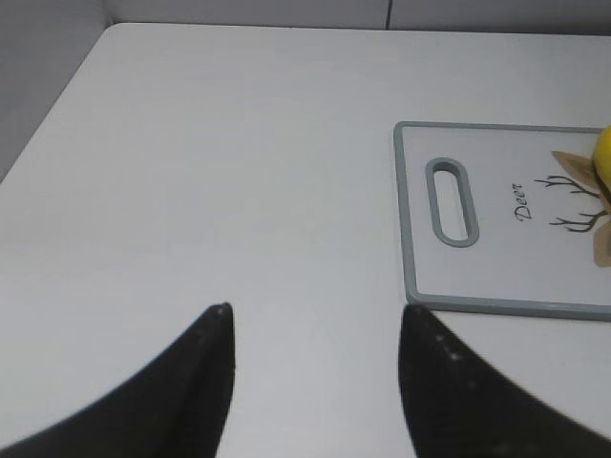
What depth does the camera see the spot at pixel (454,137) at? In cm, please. 50 centimetres.
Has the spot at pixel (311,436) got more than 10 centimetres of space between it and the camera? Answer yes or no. Yes.
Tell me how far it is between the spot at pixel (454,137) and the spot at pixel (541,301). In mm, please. 198 millimetres.
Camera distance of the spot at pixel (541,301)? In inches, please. 15 inches.
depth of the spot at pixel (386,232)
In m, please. 0.43 metres.
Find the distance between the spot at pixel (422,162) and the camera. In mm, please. 475 millimetres.
